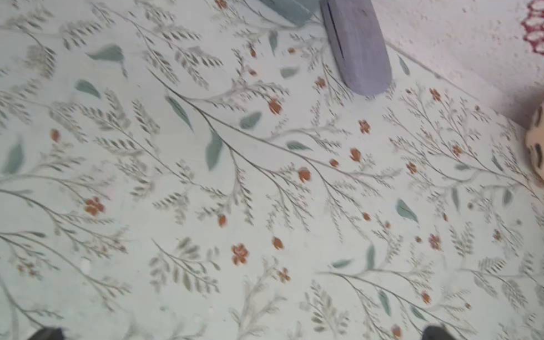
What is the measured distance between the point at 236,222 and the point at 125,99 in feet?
0.465

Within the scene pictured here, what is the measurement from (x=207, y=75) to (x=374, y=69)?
0.639ft

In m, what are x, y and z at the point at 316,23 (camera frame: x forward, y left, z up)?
(0.450, -0.053, 0.170)

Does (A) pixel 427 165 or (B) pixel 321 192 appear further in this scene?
(A) pixel 427 165

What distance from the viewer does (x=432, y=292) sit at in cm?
40.5

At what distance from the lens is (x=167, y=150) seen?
1.064 ft

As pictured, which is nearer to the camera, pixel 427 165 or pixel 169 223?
pixel 169 223

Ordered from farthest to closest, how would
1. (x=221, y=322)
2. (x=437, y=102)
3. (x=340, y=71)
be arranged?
(x=437, y=102), (x=340, y=71), (x=221, y=322)

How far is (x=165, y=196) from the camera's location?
0.312 metres

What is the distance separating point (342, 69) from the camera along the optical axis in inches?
16.91

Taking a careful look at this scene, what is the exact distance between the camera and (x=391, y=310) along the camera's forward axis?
0.378 meters

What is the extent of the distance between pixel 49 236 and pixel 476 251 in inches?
17.19

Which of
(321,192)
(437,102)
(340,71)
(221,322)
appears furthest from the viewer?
(437,102)

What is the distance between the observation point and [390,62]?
18.90 inches

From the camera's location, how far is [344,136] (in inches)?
16.38

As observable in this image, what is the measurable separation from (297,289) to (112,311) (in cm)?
15.4

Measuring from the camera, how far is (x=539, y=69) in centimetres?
51.7

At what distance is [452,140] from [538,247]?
0.533 feet

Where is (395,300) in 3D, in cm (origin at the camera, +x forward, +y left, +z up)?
(38.3, -11.9, -11.7)

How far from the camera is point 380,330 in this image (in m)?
0.367

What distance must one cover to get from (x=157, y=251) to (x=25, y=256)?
0.091 metres

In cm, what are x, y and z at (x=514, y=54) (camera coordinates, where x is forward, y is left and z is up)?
(50.7, -32.2, 14.6)

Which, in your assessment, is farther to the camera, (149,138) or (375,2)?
(375,2)
